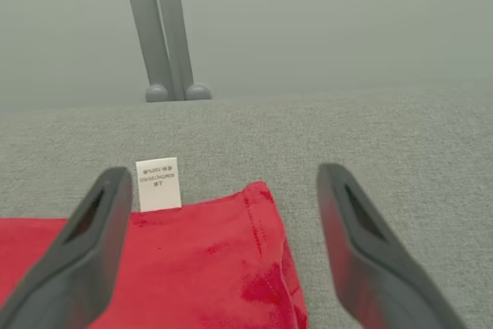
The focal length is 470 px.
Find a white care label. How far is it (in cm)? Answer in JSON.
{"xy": [158, 184], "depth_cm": 29.8}
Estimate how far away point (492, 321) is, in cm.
22.1
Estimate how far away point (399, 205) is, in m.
0.291
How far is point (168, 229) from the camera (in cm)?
28.9
